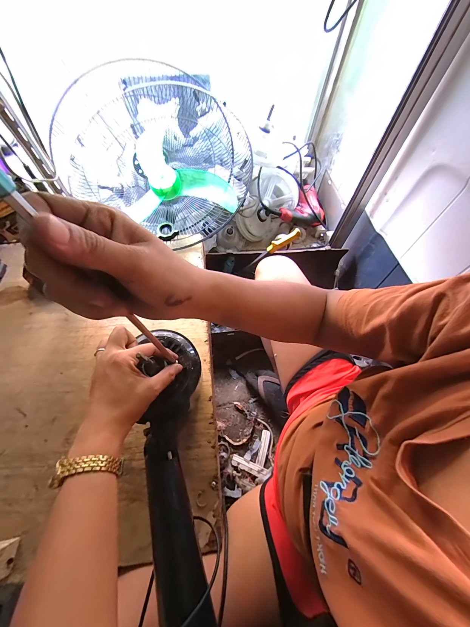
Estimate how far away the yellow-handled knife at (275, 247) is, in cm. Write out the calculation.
Edge pixels: (244, 267), (301, 232)
Actual size parallel to the image plane ≈ 20.2 cm
Size in the image = √((301 - 244)² + (267 - 232)²) = 67 px
Focal length ≈ 230 px
Distance from the camera = focal length · actual size / size in the image = 230 · 20.2 / 67 = 69.3 cm
